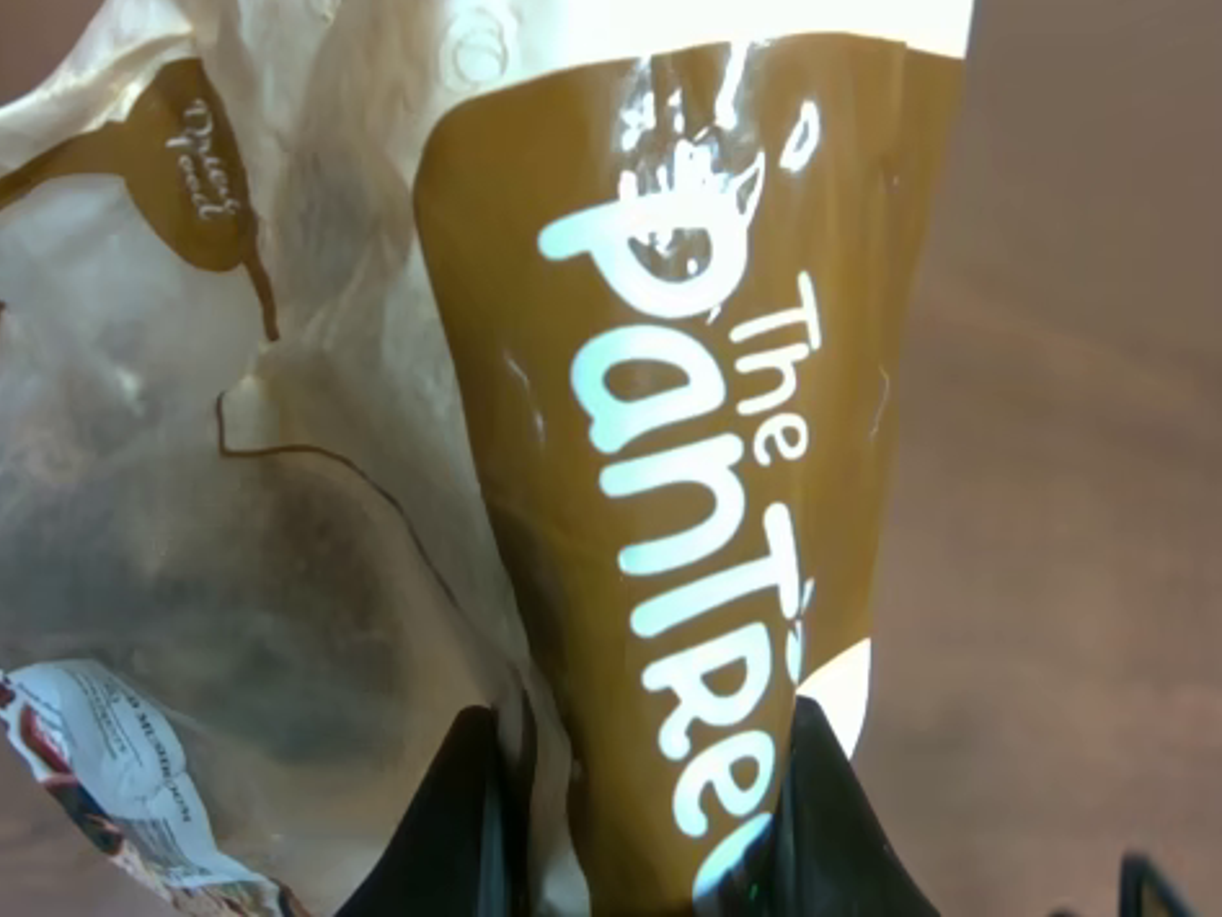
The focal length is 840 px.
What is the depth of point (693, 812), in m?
0.065
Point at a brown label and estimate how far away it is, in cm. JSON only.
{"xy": [670, 197], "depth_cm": 5.8}
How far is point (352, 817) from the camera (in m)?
0.109
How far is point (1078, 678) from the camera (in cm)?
76.8
